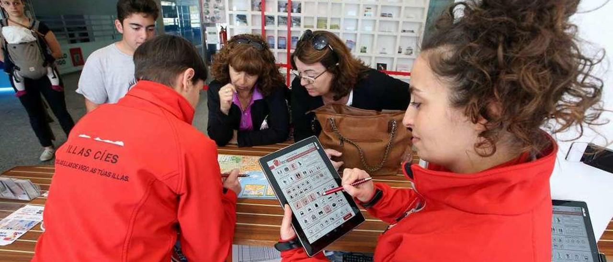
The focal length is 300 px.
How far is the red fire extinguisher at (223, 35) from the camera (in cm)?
410.2
